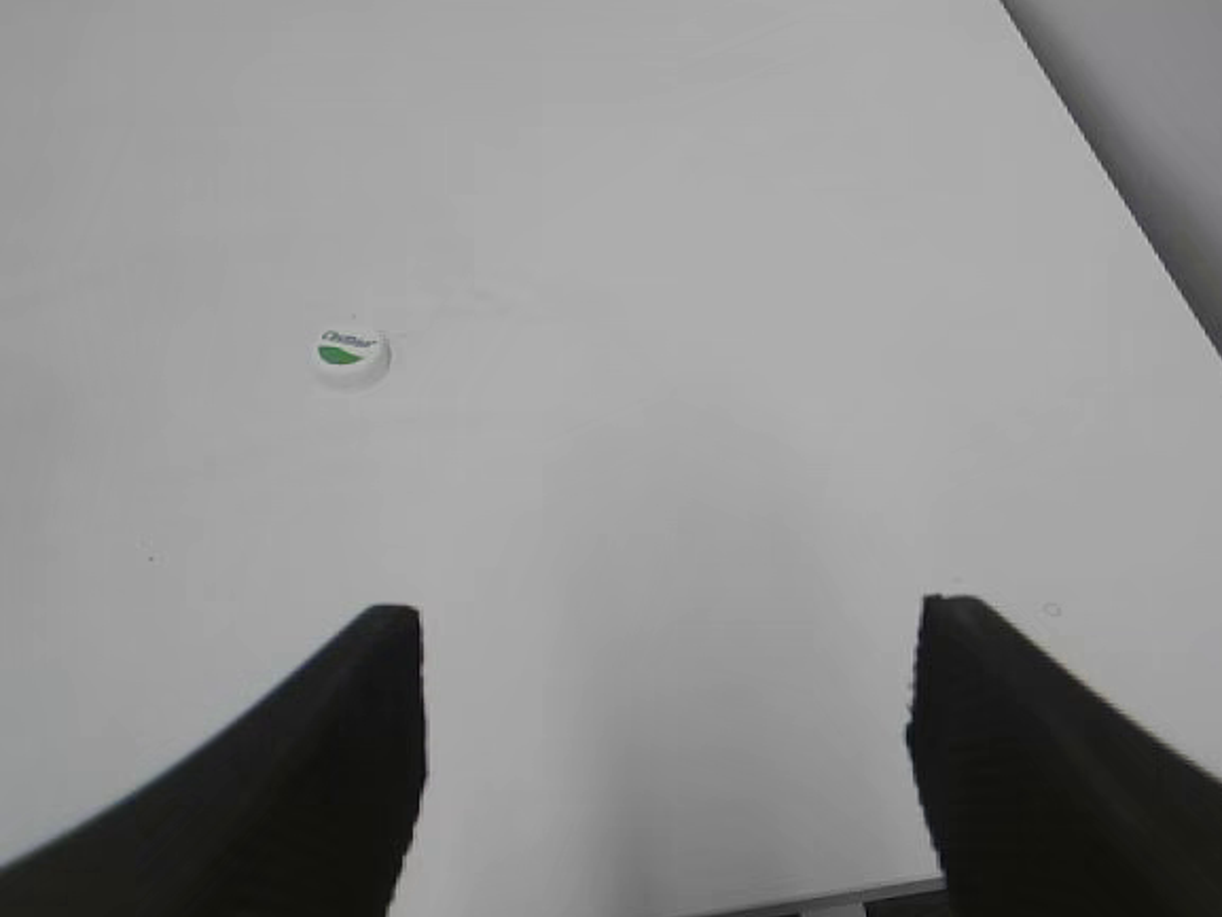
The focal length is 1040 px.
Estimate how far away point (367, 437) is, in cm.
42.5
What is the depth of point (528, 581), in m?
0.386
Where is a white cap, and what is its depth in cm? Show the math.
Pixel: (350, 352)
Opposite edges: (314, 356), (388, 356)
Apparent size = 388 − 314 = 74 px
Physical size ≈ 3.0 cm
Distance = focal length × physical size ÷ apparent size = 1040 × 3.0 ÷ 74 = 42.2 cm
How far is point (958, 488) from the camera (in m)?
0.413
